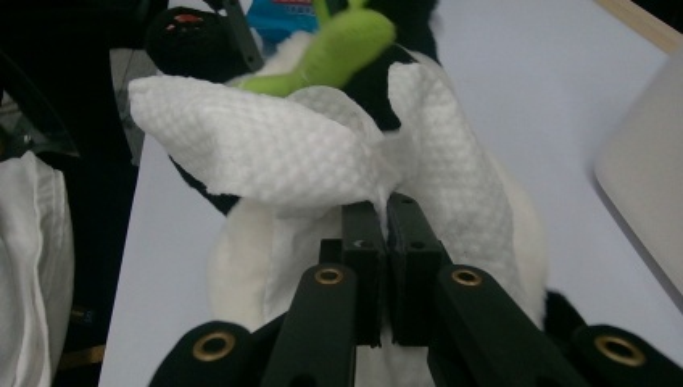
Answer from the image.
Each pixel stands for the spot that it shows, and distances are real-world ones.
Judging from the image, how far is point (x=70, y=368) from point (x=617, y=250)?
I get 15.4 inches.
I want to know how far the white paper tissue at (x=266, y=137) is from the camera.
3.5 inches.
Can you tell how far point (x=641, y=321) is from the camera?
7.5 inches, roughly.
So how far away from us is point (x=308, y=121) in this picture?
The camera is 3.6 inches from point (x=308, y=121).
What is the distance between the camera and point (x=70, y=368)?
Its depth is about 10.3 inches.
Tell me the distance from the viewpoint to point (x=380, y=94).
It's 5.1 inches away.
